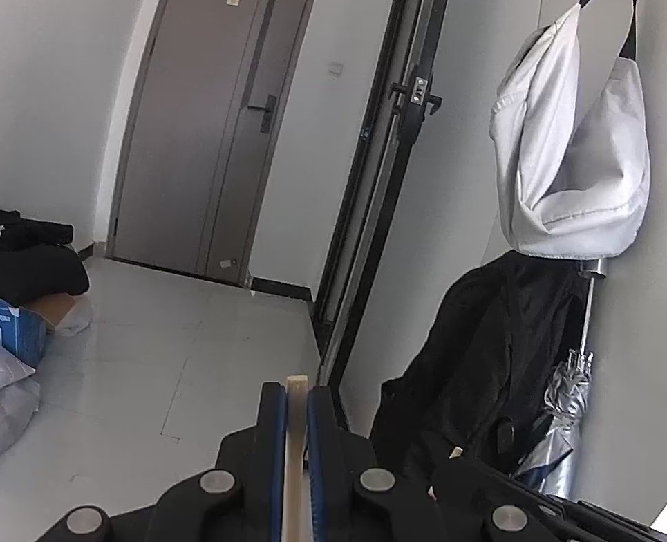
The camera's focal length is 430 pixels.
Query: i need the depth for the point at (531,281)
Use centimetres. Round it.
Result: The camera sees the point at (531,281) at a depth of 45cm.
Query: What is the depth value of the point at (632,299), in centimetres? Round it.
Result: The point at (632,299) lies at roughly 39cm from the camera.
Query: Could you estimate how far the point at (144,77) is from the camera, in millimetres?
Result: In camera coordinates, the point at (144,77) has a depth of 2027mm.
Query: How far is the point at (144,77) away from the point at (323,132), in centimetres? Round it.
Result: A string stretched from the point at (144,77) to the point at (323,132) would measure 105cm.
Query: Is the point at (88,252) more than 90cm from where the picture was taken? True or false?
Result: True.
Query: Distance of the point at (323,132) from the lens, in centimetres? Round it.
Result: Relative to the camera, the point at (323,132) sits at a depth of 225cm.
